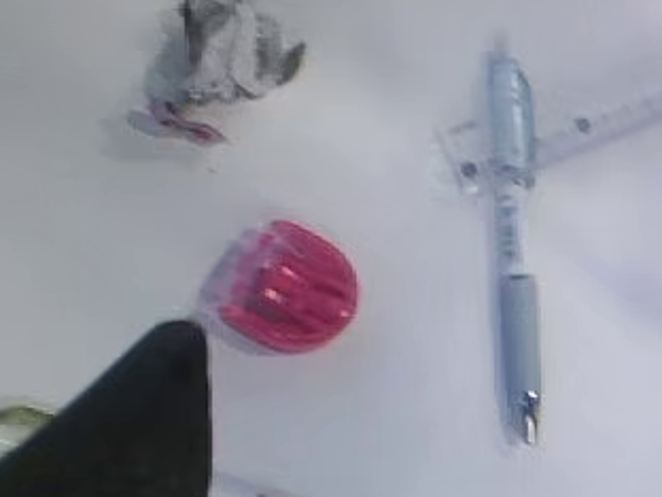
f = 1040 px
What's the range from the camera to the grey pen @ (512, 270)? Use a full sentence.
Relative to the camera, the grey pen @ (512, 270) sits at a depth of 0.356 m.
How far are the pink pencil sharpener @ (285, 283) and the grey pen @ (512, 270) from each other? Use a full sentence.
The straight-line distance between the pink pencil sharpener @ (285, 283) and the grey pen @ (512, 270) is 0.080 m.
What's the depth to the pink pencil sharpener @ (285, 283)? Use a full sentence.
The range from the camera to the pink pencil sharpener @ (285, 283) is 0.331 m.
Does the gap between the lens and the spot at (274, 417) exceed 0.2 m? (Y/N)
Y.
What is the Euclidean distance between the spot at (274, 417) and the spot at (306, 168)? Use a full sentence.
The spot at (274, 417) and the spot at (306, 168) sit about 0.082 m from each other.
How much distance lies between the spot at (143, 285) and the spot at (26, 279), point to point? Use a full sentence.
As the crow flies, the spot at (143, 285) to the spot at (26, 279) is 0.034 m.
From the camera, how far is the spot at (306, 168)? Use a full sentence.
The camera's distance to the spot at (306, 168) comes out to 0.358 m.
Tell me the distance from the viewpoint to the spot at (143, 285). Use a full sentence.
From the viewpoint of this photo, the spot at (143, 285) is 0.338 m away.
